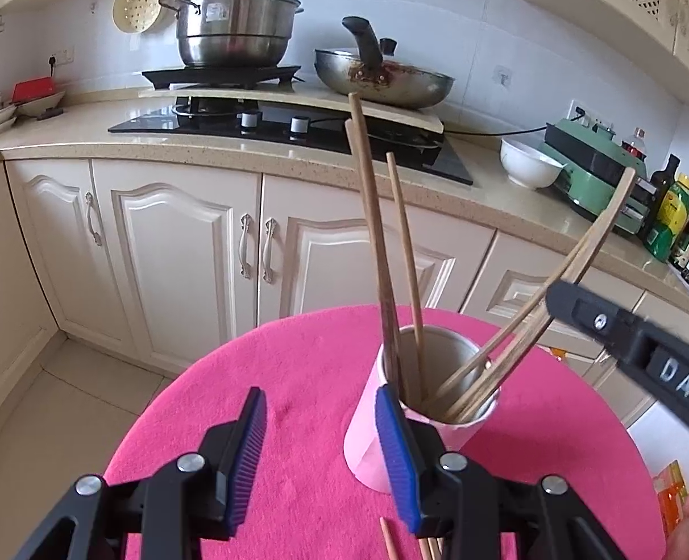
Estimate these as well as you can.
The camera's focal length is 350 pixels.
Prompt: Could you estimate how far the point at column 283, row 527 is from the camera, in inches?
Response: 7.7 inches.

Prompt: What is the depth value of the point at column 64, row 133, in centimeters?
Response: I'd estimate 61.7 centimeters.

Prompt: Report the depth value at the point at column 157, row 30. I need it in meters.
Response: The camera is 0.865 meters from the point at column 157, row 30.

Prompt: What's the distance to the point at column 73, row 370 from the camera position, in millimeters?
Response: Estimated at 933 millimeters.

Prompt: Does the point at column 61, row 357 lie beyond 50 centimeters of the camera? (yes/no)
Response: Yes

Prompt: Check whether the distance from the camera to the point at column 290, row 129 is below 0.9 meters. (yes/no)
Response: Yes

